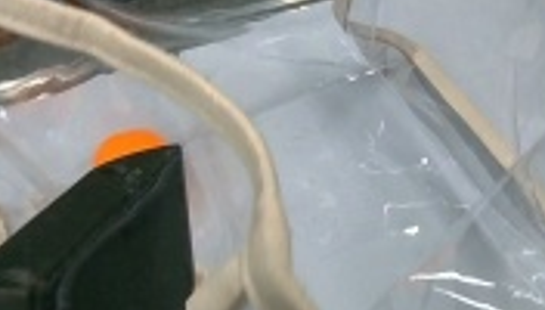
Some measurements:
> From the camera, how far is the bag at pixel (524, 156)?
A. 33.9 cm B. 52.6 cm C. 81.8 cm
A
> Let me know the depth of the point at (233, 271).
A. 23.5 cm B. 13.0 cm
B
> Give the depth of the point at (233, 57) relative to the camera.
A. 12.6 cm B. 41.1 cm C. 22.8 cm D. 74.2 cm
B
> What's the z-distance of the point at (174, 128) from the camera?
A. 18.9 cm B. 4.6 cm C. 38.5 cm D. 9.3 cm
C
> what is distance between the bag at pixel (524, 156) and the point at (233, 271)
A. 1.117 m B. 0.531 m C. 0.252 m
C
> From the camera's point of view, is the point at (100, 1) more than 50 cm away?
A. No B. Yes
A
